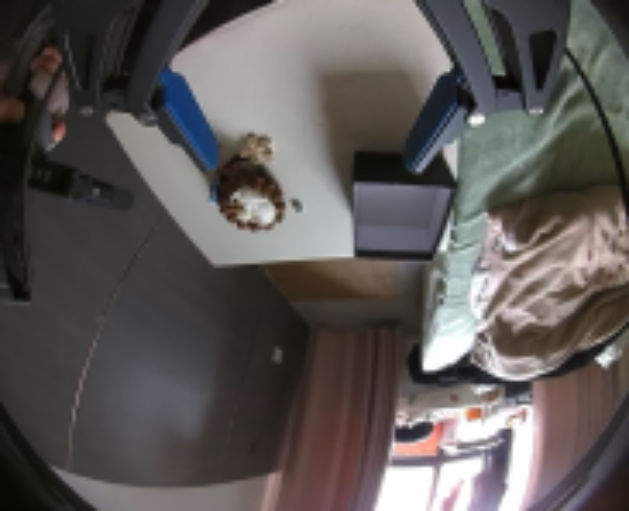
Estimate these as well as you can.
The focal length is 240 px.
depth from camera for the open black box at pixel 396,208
0.293 metres.
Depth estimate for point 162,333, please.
It's roughly 0.637 metres from the lens.
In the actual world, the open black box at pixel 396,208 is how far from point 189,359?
About 0.852 metres, straight-line.
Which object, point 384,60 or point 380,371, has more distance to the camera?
Point 380,371, by depth.
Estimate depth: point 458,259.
It's about 0.367 metres away.
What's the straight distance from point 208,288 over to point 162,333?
Looks like 0.280 metres.
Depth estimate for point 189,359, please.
Roughly 0.720 metres.
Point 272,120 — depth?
Close to 0.236 metres.
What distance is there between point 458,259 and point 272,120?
About 0.365 metres apart.
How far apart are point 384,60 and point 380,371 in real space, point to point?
Just about 1.540 metres.
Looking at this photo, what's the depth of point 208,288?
Looks like 0.879 metres.
